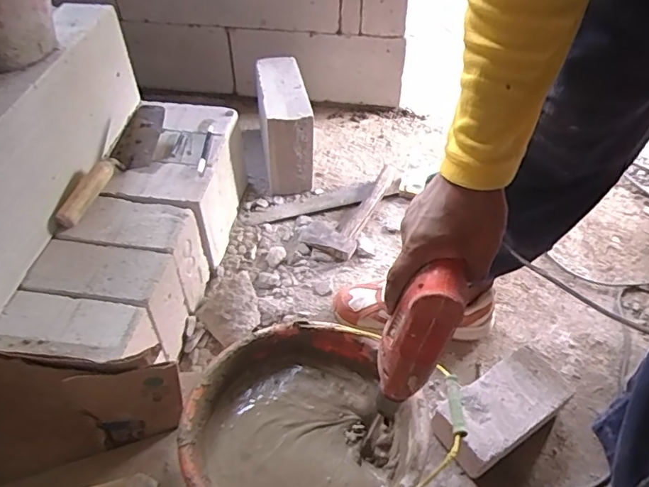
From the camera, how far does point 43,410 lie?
0.711 metres

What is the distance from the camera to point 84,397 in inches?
24.91

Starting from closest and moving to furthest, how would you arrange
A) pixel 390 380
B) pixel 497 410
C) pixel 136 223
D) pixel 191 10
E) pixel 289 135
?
pixel 390 380 < pixel 497 410 < pixel 136 223 < pixel 289 135 < pixel 191 10

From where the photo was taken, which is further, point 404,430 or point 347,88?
point 347,88

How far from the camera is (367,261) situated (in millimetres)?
1008

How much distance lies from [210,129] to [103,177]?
0.763 feet

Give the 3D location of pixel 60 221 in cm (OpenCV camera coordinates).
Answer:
(-41.3, -3.5, 77.6)

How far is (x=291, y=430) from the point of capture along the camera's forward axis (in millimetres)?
620

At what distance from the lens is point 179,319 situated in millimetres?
825

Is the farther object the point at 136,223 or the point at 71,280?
the point at 136,223

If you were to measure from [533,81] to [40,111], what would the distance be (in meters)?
0.680

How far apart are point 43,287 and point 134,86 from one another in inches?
19.25

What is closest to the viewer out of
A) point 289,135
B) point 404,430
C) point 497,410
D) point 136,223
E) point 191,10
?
point 404,430

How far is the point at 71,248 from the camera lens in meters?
0.771

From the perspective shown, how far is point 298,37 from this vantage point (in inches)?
51.12

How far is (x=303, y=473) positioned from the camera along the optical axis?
59.0cm

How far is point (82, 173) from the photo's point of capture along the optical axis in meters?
0.837

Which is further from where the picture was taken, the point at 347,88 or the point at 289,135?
the point at 347,88

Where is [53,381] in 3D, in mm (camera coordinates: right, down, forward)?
(-332, 169, 607)

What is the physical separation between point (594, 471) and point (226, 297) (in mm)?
645

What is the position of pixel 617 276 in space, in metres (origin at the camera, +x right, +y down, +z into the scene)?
(0.597, 0.067, 1.001)

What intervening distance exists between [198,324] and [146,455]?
241mm

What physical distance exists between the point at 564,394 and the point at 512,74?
547 mm
